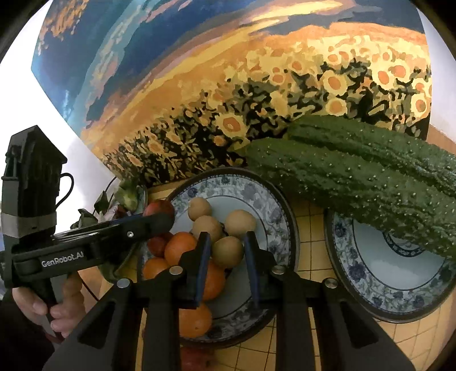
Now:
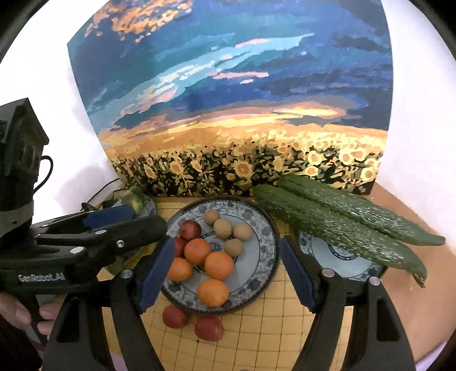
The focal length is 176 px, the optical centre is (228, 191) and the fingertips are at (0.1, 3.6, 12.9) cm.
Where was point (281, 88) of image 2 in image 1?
out of view
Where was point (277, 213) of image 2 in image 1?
[285, 184]
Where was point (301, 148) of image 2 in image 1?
[308, 70]
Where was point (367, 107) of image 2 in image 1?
out of view
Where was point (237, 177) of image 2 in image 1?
[228, 140]
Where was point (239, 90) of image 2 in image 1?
[181, 19]
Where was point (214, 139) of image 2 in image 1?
[179, 95]
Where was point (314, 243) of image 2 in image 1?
[360, 233]
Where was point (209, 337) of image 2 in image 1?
out of view
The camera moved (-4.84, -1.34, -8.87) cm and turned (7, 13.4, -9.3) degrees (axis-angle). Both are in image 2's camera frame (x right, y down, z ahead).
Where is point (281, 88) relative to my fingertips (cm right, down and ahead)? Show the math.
In image 1: out of view, so can't triangulate
Depth by eye ≈ 16.6 cm
Right of the camera ≈ 5.9 cm
Down from the camera ≈ -11.5 cm
Offset = (right, down, depth) − fingertips = (5.9, -11.5, 16.6) − (0.1, 3.6, 12.9) = (5.8, -15.1, 3.7) cm
If I closed now, would that point be between the fingertips? no
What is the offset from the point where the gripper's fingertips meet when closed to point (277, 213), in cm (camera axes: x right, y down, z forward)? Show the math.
In image 1: (285, 184)
Lens distortion: small
Without the rotation = (285, 184) rotated by (-7, -13.4, 9.3) degrees = (241, 211)
Parallax in x = 241 − 277 = -36 px
Pixels from centre = 241 − 228 = 13 px
Depth = (focal length × move right − pixels from centre × move ahead) ÷ parallax = (176 × (-4.84) − 13 × (-8.87)) ÷ (-36) = (-851.84 − (-115.31)) ÷ (-36) = -736.53 ÷ (-36) = 20.5 cm
Right of the camera ≈ 5.9 cm
Down from the camera ≈ 2.7 cm
Offset = (right, down, depth) − fingertips = (5.9, 2.7, 20.5) − (0.1, 3.6, 12.9) = (5.8, -0.9, 7.6) cm
If I closed now, would that point be between the fingertips? no
